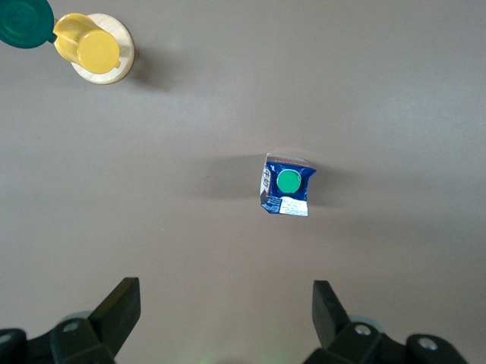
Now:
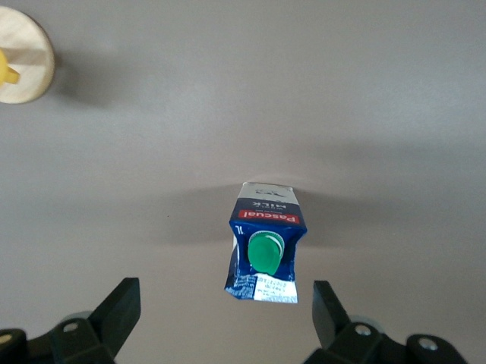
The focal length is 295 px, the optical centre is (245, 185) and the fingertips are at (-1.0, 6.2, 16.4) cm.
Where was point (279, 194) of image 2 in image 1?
[295, 159]
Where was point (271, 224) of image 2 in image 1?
[293, 166]
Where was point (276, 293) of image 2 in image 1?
[294, 208]
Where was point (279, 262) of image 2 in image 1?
[297, 187]
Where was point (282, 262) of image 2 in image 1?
[299, 189]
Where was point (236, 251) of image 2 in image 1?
[268, 183]
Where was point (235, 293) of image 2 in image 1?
[268, 208]
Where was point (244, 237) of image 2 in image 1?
[275, 173]
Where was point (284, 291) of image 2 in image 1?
[299, 207]
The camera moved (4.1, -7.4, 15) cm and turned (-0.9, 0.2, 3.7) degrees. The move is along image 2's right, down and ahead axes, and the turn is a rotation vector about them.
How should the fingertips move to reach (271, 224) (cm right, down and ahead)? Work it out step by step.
Match in image 1: (293, 166)
Lens distortion: small
With the camera's turn undone = (293, 166) rotated by (0.9, -0.2, -3.7) degrees = (291, 158)
Disparity in y = 158 - 224 = -66 px
Pixels from centre = 158 - 185 = -27 px
Depth = (focal length · move down - pixels from centre · move ahead) / disparity = (295 · (-7.4) - (-27) · 15) / (-66) = (-2183 - (-405)) / (-66) = -1778 / (-66) = 26.9 cm
Right of the camera = (x - centre x) · depth / focal length = (271 - 245) · 26.9 / 295 = 2.4 cm
Down from the camera = (y - centre y) · depth / focal length = (224 - 185) · 26.9 / 295 = 3.6 cm
Offset = (right, down, depth) - fingertips = (2.4, 3.6, 26.9) - (-1.0, 6.2, 16.4) = (3.4, -2.6, 10.5) cm
Between the fingers? no
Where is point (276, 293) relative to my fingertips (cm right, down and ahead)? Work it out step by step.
Match in image 1: (294, 208)
Lens distortion: small
With the camera's turn undone = (294, 208) rotated by (0.9, -0.2, -3.7) degrees = (294, 200)
Disparity in y = 200 - 293 = -93 px
Pixels from centre = 200 - 185 = 15 px
Depth = (focal length · move down - pixels from centre · move ahead) / disparity = (295 · (-7.4) - 15 · 15) / (-93) = (-2183 - 225) / (-93) = -2408 / (-93) = 25.9 cm
Right of the camera = (x - centre x) · depth / focal length = (276 - 245) · 25.9 / 295 = 2.7 cm
Down from the camera = (y - centre y) · depth / focal length = (293 - 185) · 25.9 / 295 = 9.5 cm
Offset = (right, down, depth) - fingertips = (2.7, 9.5, 25.9) - (-1.0, 6.2, 16.4) = (3.7, 3.3, 9.5) cm
Between the fingers? no
